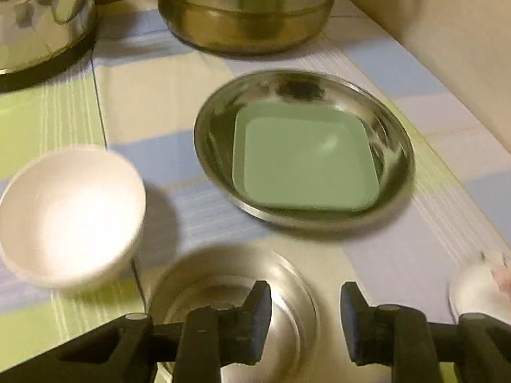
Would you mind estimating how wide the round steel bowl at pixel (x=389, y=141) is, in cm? 21.0
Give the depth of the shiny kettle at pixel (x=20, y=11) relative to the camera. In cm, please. 32.3
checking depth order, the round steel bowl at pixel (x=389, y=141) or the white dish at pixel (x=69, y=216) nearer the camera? white dish
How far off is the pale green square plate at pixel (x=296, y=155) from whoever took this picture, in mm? 394
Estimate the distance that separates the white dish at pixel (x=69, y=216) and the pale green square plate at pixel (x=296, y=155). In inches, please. 8.9
